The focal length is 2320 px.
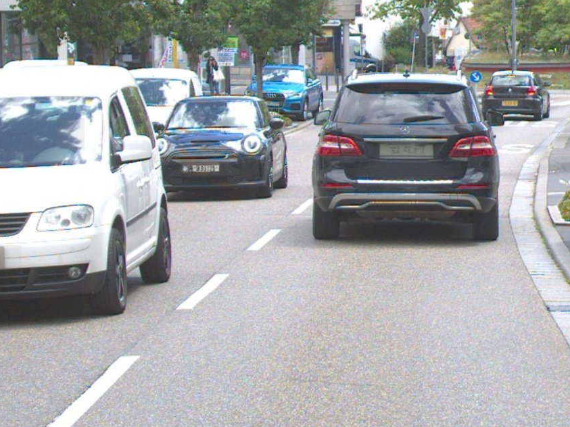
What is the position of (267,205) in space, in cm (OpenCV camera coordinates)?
(-23, -11, 3000)

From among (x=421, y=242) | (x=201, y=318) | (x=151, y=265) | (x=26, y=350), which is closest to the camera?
(x=26, y=350)

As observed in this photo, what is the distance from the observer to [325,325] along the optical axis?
1562 cm

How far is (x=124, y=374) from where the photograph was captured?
13004mm

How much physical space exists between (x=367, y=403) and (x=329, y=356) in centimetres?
202

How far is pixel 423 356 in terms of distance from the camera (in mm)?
13918

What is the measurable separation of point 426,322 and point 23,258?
283 centimetres

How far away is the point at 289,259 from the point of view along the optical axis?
70.3 ft

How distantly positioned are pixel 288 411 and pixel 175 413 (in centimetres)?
56

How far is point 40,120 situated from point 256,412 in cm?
811

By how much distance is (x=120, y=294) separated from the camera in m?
16.7

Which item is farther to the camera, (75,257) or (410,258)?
(410,258)

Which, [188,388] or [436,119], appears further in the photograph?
[436,119]

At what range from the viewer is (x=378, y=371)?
43.1 ft

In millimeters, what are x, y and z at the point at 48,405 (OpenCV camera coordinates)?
(-1200, 970, 11861)

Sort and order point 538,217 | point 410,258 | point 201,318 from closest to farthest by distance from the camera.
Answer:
1. point 201,318
2. point 410,258
3. point 538,217

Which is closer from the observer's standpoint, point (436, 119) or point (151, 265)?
point (151, 265)

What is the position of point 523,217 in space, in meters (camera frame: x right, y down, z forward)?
(2.86, 0.04, 27.66)

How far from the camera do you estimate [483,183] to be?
2263 centimetres

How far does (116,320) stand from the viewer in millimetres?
16123

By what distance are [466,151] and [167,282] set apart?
471 cm

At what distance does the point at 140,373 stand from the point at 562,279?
24.1ft

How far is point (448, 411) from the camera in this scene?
38.0ft
